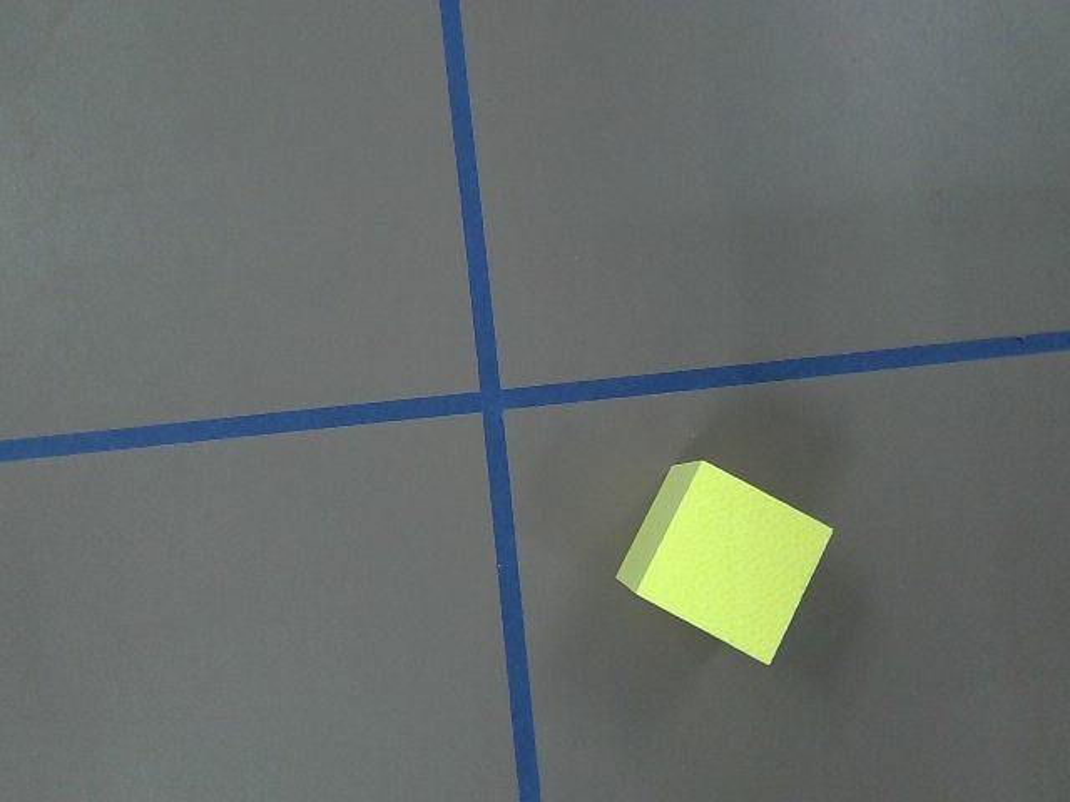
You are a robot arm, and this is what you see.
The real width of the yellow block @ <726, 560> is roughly 75 mm.
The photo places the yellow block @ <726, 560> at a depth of 311 mm.
